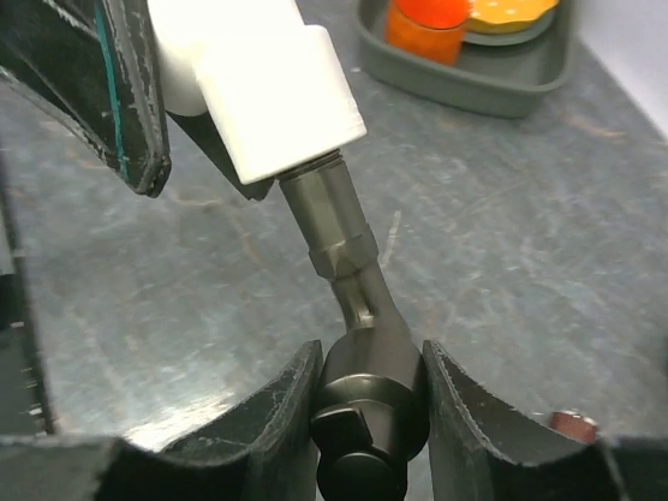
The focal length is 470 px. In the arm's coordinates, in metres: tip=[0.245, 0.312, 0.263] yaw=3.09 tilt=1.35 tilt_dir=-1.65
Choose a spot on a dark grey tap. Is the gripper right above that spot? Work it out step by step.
Dark grey tap: at (362, 401)
Going straight down, the gripper lands at: (376, 354)
Error right in the image ≈ -0.007 m
Error up in the image ≈ -0.021 m
Image right, in the arm's axes = (cos(yaw), sin(yaw)) = (cos(3.09), sin(3.09)) = (-0.999, 0.052)
Image up, in the arm's axes = (-sin(yaw), cos(yaw)) = (-0.052, -0.999)
Move = error right × image right + error up × image up = -0.007 × (-0.999, 0.052) + (-0.021) × (-0.052, -0.999) = (0.008, 0.021) m
New position = tip + move = (0.245, 0.312) + (0.008, 0.021) = (0.253, 0.333) m
Distance to move = √(0.008² + 0.021²) = 0.022 m
Lined up (within 0.02 m)? 0.022 ≥ 0.02, so no
